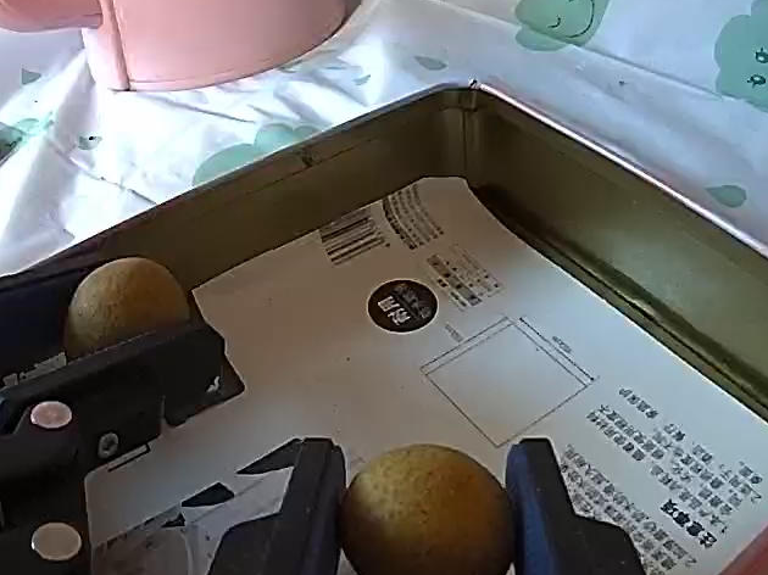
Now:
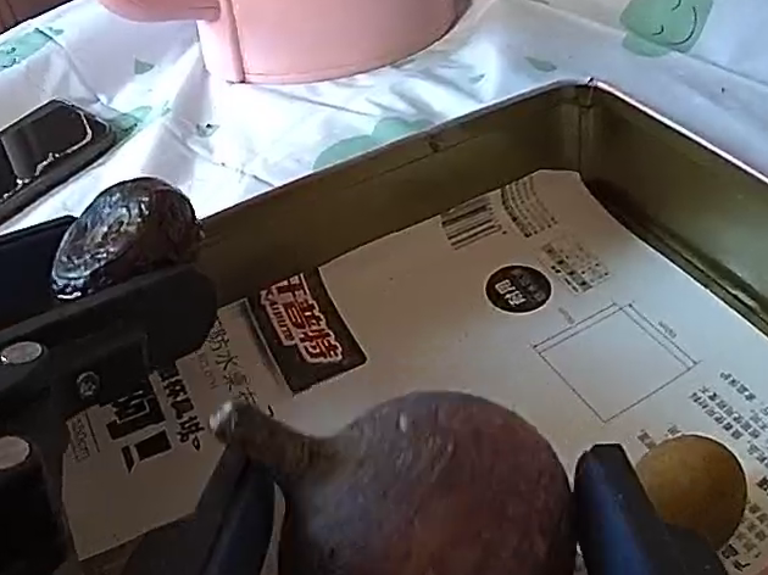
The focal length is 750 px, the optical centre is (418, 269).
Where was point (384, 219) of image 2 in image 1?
[258, 238]
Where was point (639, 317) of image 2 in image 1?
[531, 331]
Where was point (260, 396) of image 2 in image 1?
hidden
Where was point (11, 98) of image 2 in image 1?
out of view
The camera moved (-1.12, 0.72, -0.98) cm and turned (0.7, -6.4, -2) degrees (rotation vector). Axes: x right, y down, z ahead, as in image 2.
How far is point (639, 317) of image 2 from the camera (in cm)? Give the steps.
Match in image 1: (531, 331)
Lens distortion: small
Without the rotation = (531, 331) rotated by (-0.7, 6.4, 2) degrees = (616, 347)
Disparity in y = 347 - 317 = 30 px
Pixels from centre = 347 - 269 = 78 px
Depth = (focal length × move down - pixels from centre × move ahead) / disparity = (750 × 0.72 - 78 × (-0.98)) / 30 = (540 - (-76.44)) / 30 = 616.44 / 30 = 20.5 cm
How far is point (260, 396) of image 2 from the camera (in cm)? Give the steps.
Match in image 1: hidden, so can't triangulate
Depth ≈ 19.8 cm
